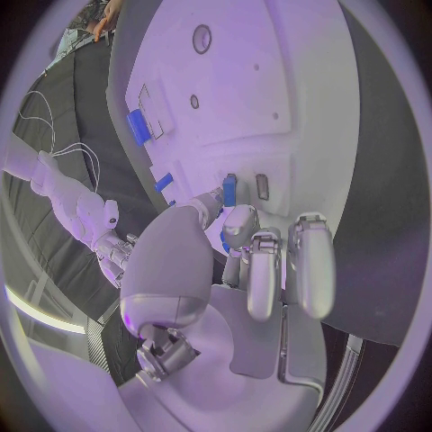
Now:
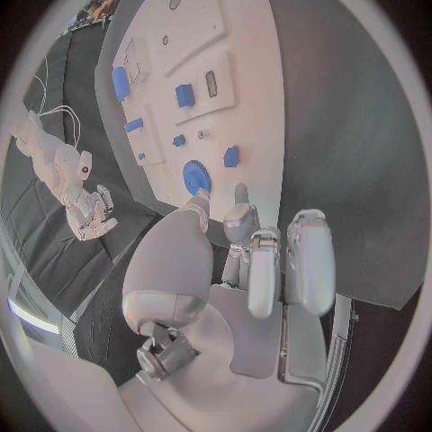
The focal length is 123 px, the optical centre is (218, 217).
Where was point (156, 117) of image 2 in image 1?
[188, 178]
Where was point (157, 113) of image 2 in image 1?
[189, 175]
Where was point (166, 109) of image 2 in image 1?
[202, 178]
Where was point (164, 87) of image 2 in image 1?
[197, 156]
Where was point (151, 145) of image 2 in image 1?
[184, 199]
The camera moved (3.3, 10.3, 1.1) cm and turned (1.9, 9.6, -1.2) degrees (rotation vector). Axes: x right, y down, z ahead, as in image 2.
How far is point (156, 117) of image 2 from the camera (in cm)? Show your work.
In image 1: (188, 178)
Lens distortion: too large to triangulate
Depth by eye: about 18.6 cm
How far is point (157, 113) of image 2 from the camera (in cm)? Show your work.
In image 1: (189, 175)
Lens distortion: too large to triangulate
Depth by eye: about 18.0 cm
